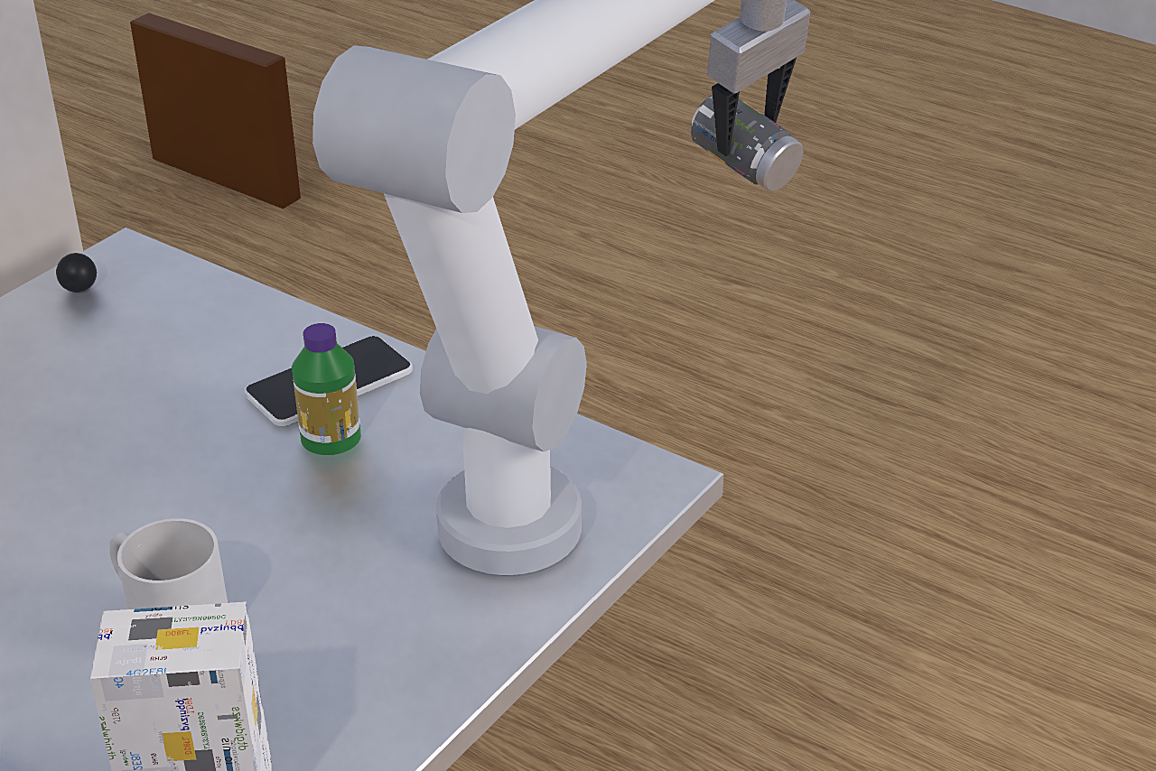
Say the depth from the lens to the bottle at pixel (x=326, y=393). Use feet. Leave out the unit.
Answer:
5.3
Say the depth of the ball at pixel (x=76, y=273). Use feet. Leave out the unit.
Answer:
6.1
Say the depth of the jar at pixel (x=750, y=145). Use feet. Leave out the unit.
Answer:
6.0
